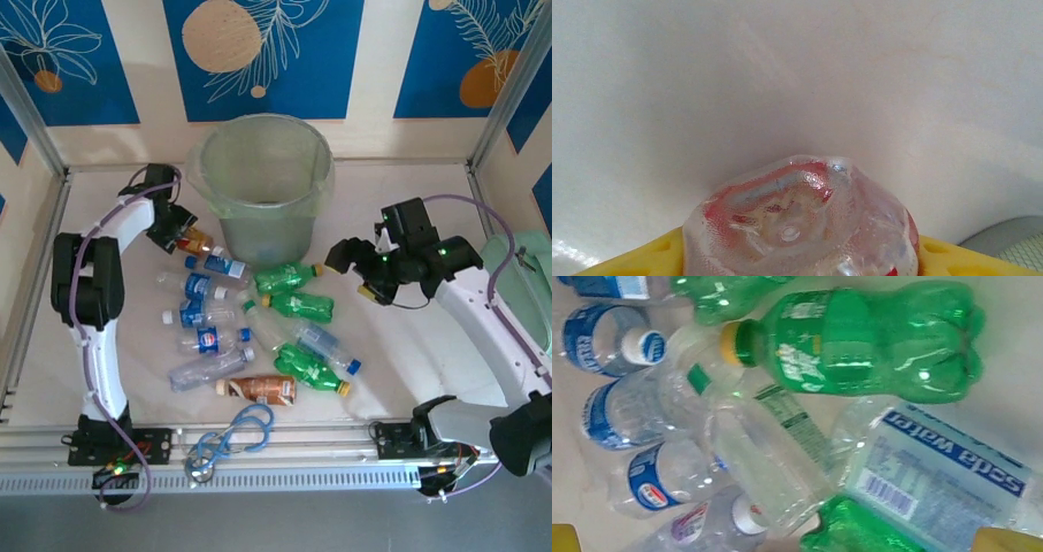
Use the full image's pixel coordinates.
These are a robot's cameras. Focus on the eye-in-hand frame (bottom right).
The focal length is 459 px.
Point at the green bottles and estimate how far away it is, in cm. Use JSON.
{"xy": [877, 342], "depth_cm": 22.5}
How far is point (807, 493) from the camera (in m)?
0.283
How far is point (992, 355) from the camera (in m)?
0.244
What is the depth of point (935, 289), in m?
0.217
